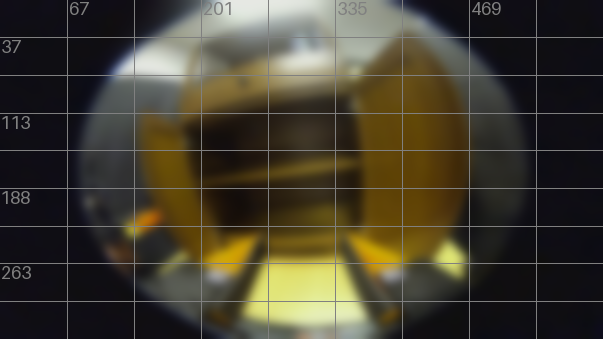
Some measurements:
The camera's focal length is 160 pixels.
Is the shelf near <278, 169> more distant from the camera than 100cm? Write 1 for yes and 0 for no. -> 0
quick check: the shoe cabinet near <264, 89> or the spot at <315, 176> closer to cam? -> The shoe cabinet near <264, 89> is the nearer one.
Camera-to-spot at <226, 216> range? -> Somewhere near 59.2cm.
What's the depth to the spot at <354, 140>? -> Approximately 40.1cm.
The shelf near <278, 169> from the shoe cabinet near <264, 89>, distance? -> About 25.6cm apart.
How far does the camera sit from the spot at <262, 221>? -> The depth is 64.3cm.
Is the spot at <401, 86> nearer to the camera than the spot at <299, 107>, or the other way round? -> The spot at <401, 86> is the nearer one.
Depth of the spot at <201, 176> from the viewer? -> Roughly 46.1cm from the viewpoint.
